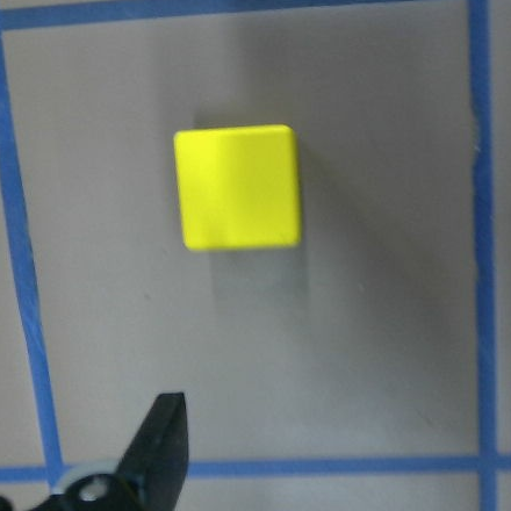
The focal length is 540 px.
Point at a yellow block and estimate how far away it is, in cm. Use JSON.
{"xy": [237, 186], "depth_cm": 22.5}
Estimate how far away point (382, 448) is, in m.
0.291
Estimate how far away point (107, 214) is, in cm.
27.7
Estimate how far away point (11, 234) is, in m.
0.280
